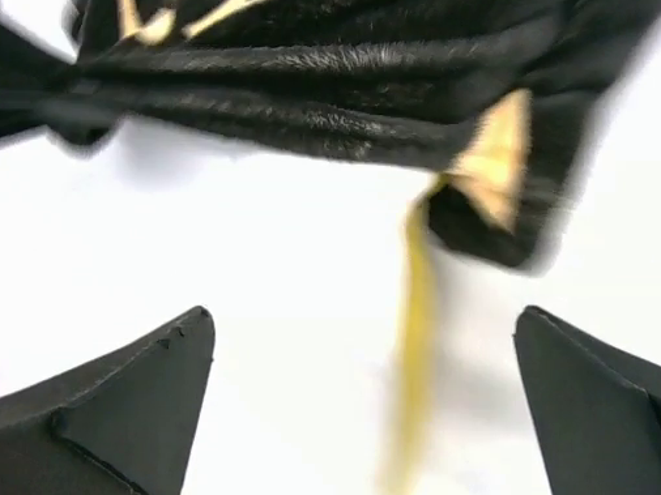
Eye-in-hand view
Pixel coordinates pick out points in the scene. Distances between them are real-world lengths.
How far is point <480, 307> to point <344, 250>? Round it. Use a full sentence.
Taking depth into account, point <480, 307> and point <344, 250> are 10 centimetres apart.
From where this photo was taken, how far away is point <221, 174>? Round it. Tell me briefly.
The scene depth at point <221, 174> is 41 centimetres.
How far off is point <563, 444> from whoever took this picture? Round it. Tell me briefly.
The image puts point <563, 444> at a depth of 11 centimetres.
